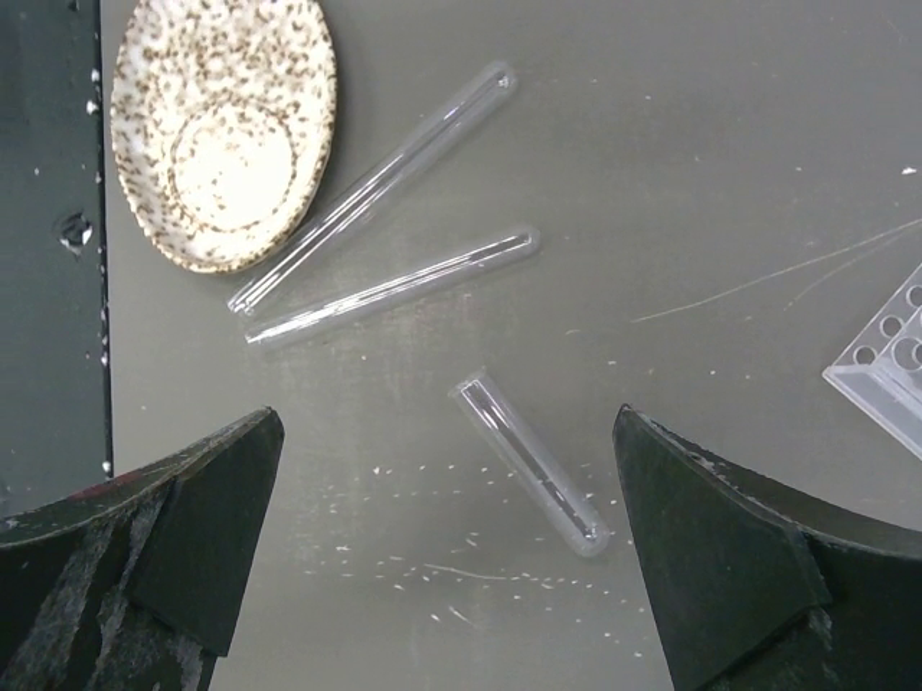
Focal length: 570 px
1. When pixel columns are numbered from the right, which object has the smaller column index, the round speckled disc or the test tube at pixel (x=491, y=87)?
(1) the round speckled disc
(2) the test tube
2
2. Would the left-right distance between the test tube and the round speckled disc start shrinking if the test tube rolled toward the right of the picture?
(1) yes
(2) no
2
